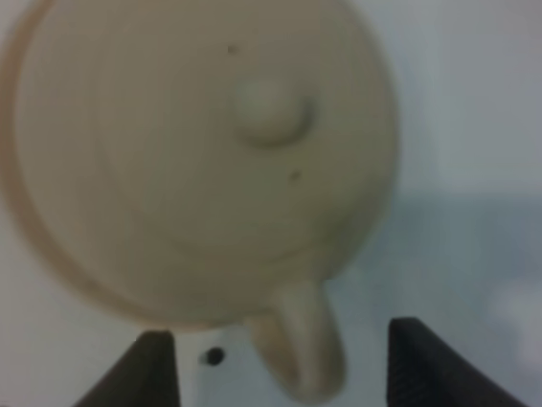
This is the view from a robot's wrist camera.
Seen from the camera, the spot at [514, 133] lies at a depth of 9 in.
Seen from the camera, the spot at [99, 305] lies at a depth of 7 in.
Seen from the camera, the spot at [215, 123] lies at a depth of 7 in.
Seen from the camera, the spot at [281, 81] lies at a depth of 7 in.
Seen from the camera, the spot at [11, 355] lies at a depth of 7 in.
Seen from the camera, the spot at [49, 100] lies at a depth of 7 in.
